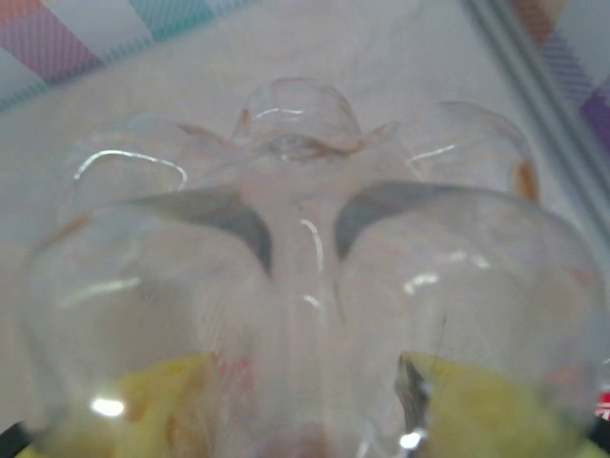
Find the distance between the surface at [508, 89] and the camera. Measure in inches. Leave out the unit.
15.0
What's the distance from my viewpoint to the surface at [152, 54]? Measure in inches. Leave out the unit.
19.4
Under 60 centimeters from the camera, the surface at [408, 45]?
Yes
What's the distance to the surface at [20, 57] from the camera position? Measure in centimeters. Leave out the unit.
49.5
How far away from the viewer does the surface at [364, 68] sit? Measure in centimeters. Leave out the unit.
42.0
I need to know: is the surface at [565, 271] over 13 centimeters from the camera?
Yes
